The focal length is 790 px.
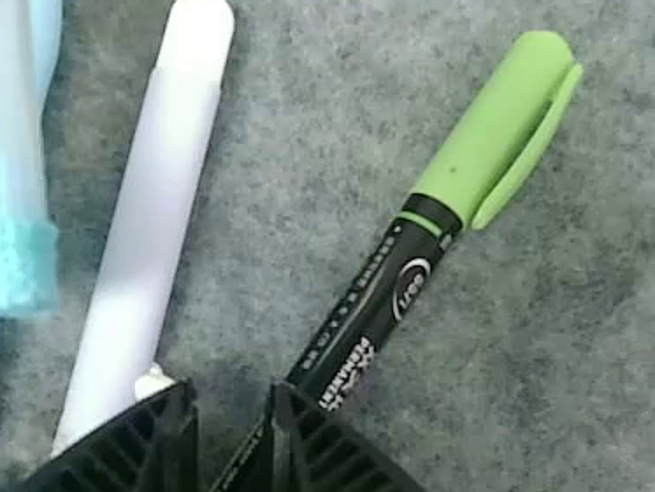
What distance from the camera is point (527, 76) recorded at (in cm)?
14.8

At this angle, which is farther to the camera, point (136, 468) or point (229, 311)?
point (229, 311)

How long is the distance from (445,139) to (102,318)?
0.232ft

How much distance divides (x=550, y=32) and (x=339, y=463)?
9.0cm

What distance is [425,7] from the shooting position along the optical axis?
0.154 metres

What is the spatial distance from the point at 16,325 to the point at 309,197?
5.6cm

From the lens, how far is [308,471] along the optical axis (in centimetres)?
10.6

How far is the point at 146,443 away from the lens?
0.110m

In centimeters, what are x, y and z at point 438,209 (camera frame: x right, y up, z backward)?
(1.9, 0.6, -14.0)

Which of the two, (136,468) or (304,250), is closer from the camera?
(136,468)

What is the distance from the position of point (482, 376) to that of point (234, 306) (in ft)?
0.156

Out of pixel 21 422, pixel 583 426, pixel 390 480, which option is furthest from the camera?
pixel 583 426

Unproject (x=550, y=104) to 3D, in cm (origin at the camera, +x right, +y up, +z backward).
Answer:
(4.0, 2.5, -14.9)

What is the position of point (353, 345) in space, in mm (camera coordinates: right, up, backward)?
(4, -17, -134)

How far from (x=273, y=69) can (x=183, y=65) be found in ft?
0.059

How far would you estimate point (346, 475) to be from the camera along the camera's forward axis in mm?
107

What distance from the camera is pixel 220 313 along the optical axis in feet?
0.450

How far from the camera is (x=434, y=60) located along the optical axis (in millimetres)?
153

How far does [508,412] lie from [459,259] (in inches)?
1.16

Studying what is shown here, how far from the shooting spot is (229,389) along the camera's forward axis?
0.136m

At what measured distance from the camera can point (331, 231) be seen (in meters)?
0.144

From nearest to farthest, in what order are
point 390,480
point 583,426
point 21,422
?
point 390,480 → point 21,422 → point 583,426

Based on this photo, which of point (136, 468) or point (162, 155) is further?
point (162, 155)
